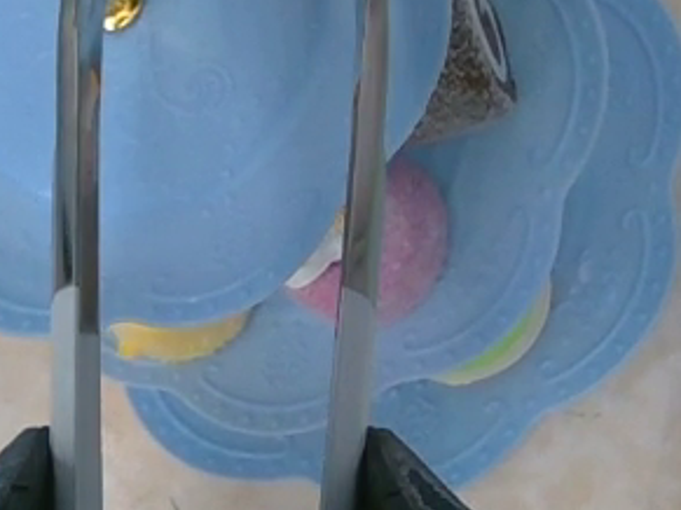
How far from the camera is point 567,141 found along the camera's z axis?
289mm

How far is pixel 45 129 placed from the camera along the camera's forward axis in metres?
0.228

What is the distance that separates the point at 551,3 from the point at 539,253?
0.234 ft

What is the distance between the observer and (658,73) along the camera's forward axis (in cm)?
38.9

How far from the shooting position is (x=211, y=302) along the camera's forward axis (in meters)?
0.209

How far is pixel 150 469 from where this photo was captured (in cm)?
42.7

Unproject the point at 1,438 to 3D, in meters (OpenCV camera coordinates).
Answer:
(-0.156, 0.084, 0.448)

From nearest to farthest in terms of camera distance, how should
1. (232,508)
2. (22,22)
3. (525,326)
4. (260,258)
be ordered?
(260,258)
(22,22)
(525,326)
(232,508)

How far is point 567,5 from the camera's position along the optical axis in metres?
0.296

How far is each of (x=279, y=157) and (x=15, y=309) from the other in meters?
0.068

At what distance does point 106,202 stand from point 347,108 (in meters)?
0.059

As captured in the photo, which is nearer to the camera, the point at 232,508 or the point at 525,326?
the point at 525,326

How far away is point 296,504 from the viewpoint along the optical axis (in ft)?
1.343

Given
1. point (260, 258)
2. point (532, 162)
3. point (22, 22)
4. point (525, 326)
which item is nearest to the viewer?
point (260, 258)

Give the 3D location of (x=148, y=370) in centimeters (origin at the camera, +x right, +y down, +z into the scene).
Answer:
(-6.4, 3.8, 32.9)

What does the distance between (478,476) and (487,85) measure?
0.162 m

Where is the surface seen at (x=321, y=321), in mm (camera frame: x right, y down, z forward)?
(-6, 20, 306)

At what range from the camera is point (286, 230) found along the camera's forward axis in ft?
0.677

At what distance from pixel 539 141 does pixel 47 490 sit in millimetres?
204

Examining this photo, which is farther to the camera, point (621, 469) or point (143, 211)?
point (621, 469)

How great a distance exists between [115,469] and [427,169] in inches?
8.62

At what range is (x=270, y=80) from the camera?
0.213 meters

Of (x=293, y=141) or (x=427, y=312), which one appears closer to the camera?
(x=293, y=141)
